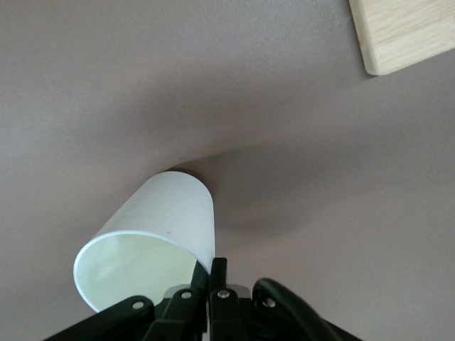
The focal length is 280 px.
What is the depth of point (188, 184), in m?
0.191
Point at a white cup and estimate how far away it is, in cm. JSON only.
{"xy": [146, 251], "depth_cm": 19.1}
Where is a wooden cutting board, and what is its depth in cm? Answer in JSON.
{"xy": [400, 32], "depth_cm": 15.2}
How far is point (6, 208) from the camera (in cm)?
23.2
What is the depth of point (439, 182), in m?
0.196
